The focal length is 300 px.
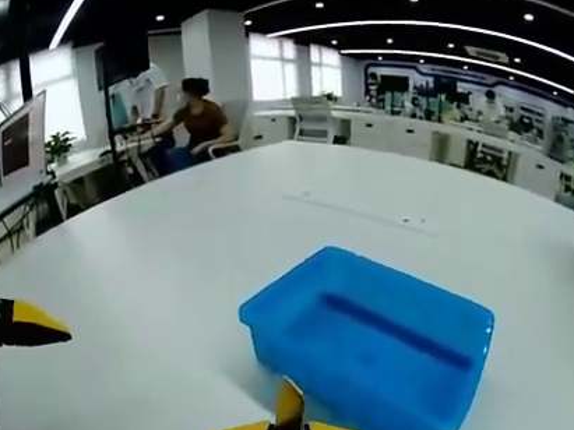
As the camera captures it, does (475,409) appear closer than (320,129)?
Yes

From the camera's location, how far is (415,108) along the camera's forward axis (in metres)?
4.598

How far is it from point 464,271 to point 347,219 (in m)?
0.199

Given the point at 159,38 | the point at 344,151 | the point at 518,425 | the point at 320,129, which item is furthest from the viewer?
the point at 159,38

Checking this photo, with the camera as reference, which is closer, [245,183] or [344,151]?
[245,183]

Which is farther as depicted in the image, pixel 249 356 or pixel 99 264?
pixel 99 264

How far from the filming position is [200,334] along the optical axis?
9.68 inches

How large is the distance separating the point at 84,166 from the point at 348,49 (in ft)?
18.344

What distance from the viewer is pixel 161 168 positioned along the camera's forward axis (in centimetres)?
221.7

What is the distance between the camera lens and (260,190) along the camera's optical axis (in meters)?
0.607

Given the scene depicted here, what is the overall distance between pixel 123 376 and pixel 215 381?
8.7cm

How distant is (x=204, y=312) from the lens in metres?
0.274

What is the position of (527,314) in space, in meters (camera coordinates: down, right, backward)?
(0.095, 0.276, -0.239)

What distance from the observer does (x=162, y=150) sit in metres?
2.166

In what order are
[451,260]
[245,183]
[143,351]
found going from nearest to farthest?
[143,351] → [451,260] → [245,183]

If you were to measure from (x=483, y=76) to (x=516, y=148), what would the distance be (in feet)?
12.260

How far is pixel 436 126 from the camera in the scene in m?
2.277

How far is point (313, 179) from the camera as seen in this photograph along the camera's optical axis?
0.666 m

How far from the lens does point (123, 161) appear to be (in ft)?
6.212

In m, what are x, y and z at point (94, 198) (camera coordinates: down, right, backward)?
(-0.242, -1.802, -2.366)

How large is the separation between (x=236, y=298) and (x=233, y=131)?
1.993 m

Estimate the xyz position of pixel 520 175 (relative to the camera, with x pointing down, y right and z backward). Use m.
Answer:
(-0.430, 1.822, -1.795)

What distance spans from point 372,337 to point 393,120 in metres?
2.479
